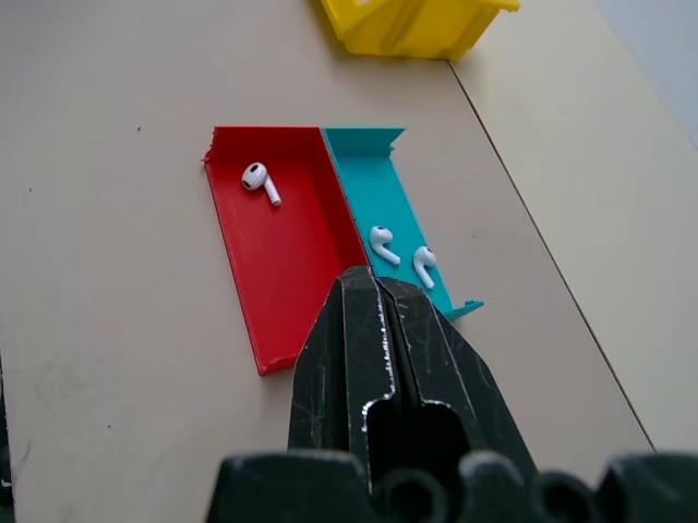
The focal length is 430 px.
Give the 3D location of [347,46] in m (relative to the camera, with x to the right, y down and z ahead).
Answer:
(0.004, -0.184, 0.367)

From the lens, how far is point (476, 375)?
0.066 meters

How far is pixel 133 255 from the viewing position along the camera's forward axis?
0.240 m

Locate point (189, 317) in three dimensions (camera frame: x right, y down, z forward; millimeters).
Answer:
(-84, 31, 237)

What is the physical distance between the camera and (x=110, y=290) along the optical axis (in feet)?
0.744

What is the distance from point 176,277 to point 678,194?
57.5 centimetres

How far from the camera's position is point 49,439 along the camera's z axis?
0.190 m

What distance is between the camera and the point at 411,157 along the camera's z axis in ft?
1.186

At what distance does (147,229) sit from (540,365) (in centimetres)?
28.3

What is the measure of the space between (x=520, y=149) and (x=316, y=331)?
0.419 metres

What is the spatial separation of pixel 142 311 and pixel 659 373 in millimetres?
404

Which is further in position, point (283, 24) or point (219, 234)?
point (283, 24)

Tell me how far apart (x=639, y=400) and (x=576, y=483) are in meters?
0.367

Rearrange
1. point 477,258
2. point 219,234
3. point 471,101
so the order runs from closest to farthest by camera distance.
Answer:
point 219,234 → point 477,258 → point 471,101

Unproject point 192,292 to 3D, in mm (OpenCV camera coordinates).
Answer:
(-85, 18, 243)

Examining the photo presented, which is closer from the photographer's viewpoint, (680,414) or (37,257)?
(37,257)

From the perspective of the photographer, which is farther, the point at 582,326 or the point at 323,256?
the point at 582,326

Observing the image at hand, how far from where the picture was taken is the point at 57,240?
0.227 m

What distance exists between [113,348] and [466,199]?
28.2cm

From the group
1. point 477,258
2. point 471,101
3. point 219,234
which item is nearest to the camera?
point 219,234

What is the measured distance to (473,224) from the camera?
14.00 inches

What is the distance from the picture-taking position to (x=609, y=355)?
34.9cm

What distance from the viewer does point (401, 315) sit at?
0.240ft
